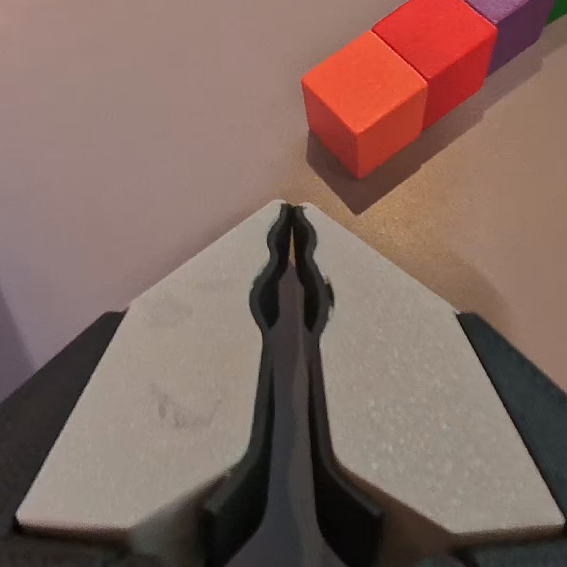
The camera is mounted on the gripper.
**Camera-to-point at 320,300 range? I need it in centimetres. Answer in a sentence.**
From the viewpoint of this photo, the point at 320,300 is 10.5 cm away.

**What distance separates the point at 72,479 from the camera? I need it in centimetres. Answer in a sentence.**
Judging by eye, the point at 72,479 is 7.1 cm from the camera.

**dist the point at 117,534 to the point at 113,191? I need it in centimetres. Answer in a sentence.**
The distance separating the point at 117,534 and the point at 113,191 is roughly 13.8 cm.

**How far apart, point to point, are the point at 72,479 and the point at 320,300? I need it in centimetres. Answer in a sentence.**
Between the point at 72,479 and the point at 320,300, the distance is 5.1 cm.

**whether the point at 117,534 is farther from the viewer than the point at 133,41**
no

